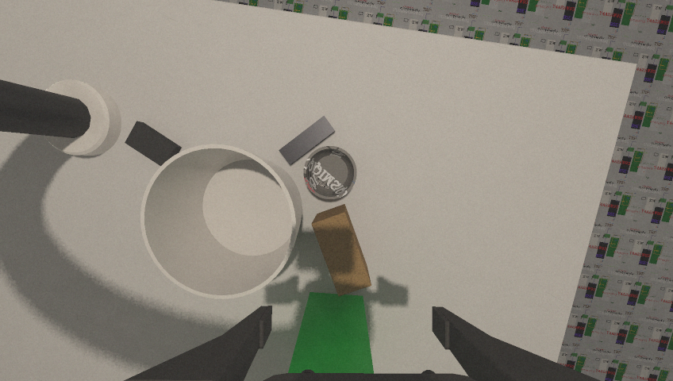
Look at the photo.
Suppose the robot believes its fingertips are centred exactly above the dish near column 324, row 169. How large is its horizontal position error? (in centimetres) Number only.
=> 7.5
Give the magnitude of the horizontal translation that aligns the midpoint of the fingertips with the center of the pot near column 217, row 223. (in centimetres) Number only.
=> 12.7
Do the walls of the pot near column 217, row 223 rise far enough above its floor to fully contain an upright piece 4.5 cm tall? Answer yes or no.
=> yes
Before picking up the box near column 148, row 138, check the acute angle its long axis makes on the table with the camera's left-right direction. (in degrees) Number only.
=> 33
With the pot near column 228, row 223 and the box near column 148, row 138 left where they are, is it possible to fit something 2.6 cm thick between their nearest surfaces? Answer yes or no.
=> yes
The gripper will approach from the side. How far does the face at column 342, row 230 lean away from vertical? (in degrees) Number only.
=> 90
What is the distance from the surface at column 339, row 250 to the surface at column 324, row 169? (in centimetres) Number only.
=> 10.3
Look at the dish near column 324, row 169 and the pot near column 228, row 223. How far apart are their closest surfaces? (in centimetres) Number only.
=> 1.3
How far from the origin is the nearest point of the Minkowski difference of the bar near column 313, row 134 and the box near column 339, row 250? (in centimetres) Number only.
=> 7.0
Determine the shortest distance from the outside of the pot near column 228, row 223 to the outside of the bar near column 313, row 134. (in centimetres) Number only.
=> 0.9
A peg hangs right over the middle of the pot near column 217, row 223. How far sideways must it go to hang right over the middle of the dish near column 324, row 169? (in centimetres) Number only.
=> 11.3
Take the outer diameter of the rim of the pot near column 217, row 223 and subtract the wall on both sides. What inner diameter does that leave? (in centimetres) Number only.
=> 14.2
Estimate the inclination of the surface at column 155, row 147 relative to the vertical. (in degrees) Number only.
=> 90
